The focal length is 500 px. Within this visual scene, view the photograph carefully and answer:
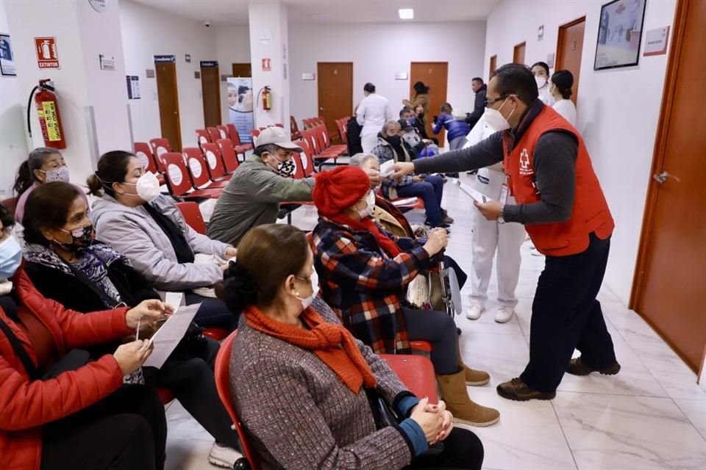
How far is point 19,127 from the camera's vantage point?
3.74 metres

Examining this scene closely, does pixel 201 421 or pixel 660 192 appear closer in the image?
pixel 201 421

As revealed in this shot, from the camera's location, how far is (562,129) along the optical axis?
75.7 inches

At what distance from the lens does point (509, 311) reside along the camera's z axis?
322cm

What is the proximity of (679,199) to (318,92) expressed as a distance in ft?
36.8

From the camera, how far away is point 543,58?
5918mm

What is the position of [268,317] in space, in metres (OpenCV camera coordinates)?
(-0.20, 0.20, 1.20)

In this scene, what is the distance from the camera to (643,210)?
319cm

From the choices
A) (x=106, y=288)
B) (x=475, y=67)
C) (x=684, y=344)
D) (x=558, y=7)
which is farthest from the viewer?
(x=475, y=67)

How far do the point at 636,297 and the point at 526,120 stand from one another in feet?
6.36

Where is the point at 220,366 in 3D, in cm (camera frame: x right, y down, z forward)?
(-30, 30, 114)

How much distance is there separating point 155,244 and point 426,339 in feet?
4.14

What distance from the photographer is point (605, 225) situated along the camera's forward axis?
2094mm

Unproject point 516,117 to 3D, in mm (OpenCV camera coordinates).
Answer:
(685, -494, 2096)

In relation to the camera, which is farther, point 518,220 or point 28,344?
point 518,220

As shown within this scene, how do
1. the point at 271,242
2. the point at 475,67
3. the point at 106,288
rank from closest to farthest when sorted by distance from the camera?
the point at 271,242
the point at 106,288
the point at 475,67

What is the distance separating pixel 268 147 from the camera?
10.0ft

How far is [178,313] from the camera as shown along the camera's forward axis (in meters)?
1.46

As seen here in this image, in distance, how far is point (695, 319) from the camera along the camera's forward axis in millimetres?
2656

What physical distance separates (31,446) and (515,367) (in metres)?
2.21

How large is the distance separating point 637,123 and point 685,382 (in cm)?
167

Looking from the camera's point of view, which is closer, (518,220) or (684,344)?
(518,220)

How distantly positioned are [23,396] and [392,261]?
1.23 meters
